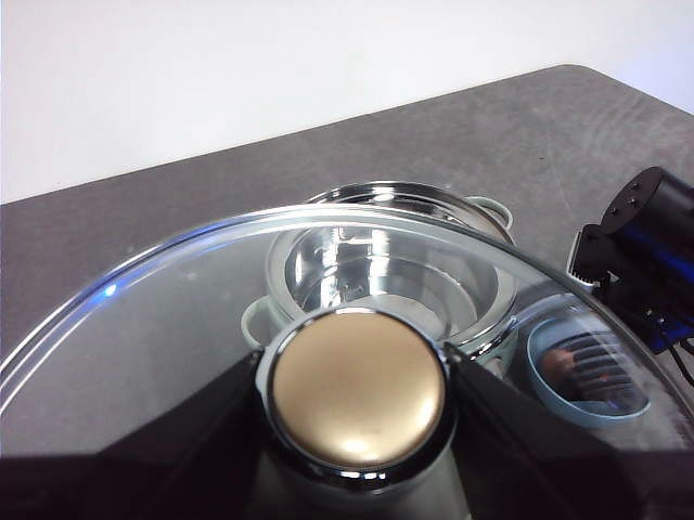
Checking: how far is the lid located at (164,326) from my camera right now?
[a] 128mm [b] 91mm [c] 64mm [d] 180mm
[d]
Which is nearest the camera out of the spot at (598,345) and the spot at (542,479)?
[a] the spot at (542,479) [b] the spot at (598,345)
[a]
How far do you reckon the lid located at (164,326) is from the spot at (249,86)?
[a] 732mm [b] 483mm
[a]
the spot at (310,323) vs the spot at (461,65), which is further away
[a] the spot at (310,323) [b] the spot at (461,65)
[b]
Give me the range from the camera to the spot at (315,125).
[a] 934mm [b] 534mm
[a]
